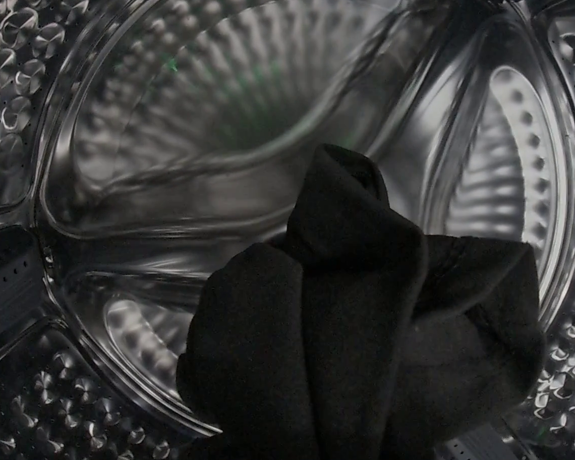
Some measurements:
- depth to pixel <93, 213>: 17.8 centimeters
- pixel <239, 240> depth: 17.4 centimeters
- pixel <421, 207>/pixel <172, 274> closer to camera: pixel <421, 207>
